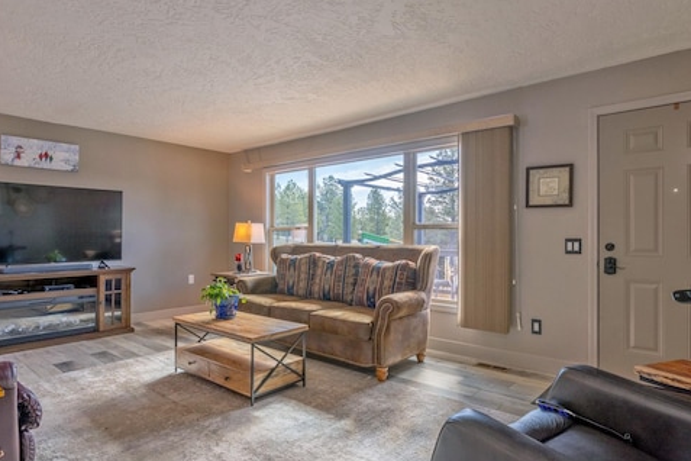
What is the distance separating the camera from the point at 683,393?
1.95 m

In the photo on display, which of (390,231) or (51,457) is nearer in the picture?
(51,457)

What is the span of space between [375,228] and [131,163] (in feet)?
10.4

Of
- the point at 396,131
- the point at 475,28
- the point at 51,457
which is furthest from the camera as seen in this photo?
the point at 396,131

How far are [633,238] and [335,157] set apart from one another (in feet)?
9.86

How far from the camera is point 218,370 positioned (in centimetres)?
298

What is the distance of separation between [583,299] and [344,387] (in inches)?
76.8

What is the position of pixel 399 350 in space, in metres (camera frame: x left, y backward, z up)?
(-0.42, -3.38, -0.96)

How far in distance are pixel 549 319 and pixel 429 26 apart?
7.93ft

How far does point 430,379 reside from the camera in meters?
3.31

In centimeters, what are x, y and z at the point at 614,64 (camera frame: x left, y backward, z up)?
(-195, -320, 120)

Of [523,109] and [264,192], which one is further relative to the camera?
[264,192]

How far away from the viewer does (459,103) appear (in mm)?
3988

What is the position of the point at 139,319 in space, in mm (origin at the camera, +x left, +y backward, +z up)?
(2655, -5232, -1150)

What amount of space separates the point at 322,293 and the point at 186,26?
8.61 ft

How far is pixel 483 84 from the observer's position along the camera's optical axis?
3605 mm

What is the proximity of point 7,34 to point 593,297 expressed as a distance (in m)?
4.39

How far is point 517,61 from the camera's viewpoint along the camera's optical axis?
3135 millimetres

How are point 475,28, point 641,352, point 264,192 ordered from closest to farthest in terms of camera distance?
point 475,28
point 641,352
point 264,192

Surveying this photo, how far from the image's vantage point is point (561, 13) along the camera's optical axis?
2.48 m

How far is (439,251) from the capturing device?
4072 mm

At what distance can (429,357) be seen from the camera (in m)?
3.94

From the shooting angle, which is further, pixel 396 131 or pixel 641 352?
pixel 396 131
